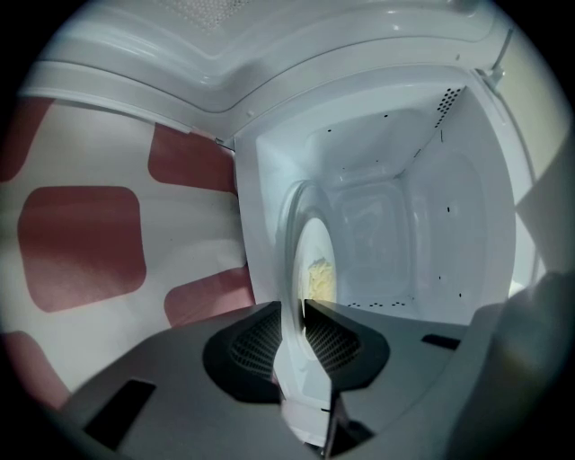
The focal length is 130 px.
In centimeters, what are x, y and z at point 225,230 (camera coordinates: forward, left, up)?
(12.1, 6.0, 0.3)

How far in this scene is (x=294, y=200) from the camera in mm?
137

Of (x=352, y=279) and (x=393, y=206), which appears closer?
(x=393, y=206)

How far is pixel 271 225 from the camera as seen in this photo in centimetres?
10.9

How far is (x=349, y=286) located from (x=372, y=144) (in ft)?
0.992

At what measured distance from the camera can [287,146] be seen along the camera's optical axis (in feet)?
0.410

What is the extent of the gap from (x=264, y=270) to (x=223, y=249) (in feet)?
0.144

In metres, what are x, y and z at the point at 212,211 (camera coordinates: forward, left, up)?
(0.110, 0.068, 0.020)

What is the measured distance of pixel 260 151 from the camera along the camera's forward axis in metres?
0.105

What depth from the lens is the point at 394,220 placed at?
0.841 ft

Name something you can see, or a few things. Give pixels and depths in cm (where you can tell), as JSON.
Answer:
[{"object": "plate", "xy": [313, 240]}, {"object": "microwave", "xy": [404, 216], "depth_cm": 24.4}]

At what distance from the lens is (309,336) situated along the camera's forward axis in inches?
3.80

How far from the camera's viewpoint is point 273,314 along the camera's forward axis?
0.297 ft

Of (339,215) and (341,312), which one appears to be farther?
(339,215)

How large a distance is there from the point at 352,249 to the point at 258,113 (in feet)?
1.022

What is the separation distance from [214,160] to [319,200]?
17.2 cm

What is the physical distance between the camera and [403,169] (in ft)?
0.650

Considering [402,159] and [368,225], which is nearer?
[402,159]
